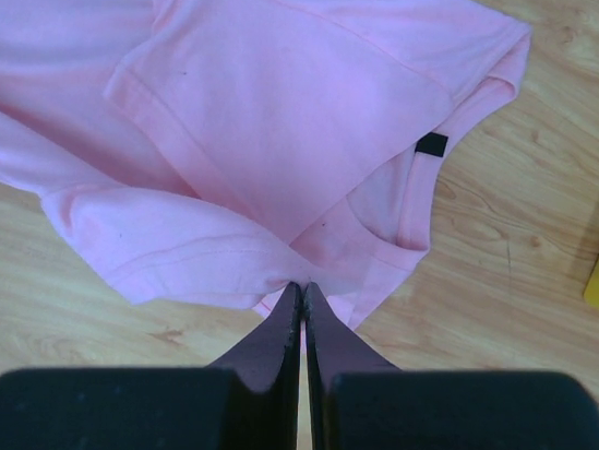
* **distance camera to the spot at pixel (213, 34):** 10.9 inches
* **distance camera to the spot at pixel (409, 208):** 12.3 inches
* **the spot at pixel (116, 331) distance from lens:** 12.0 inches
* **distance from camera to the spot at pixel (212, 84):** 11.1 inches
* **the spot at pixel (277, 172) camera range:** 11.6 inches
* **depth reading for the spot at pixel (124, 340):** 12.1 inches
* **viewer distance to the spot at pixel (4, 2):** 10.3 inches
